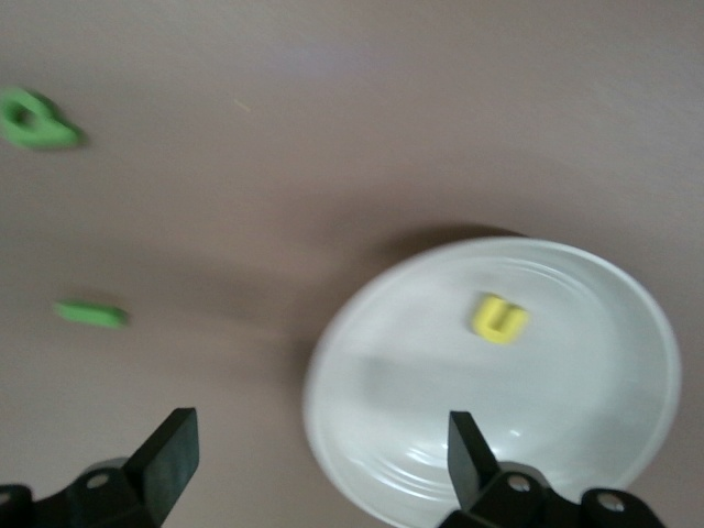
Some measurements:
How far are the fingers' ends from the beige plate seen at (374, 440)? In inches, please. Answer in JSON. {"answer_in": 4.3}
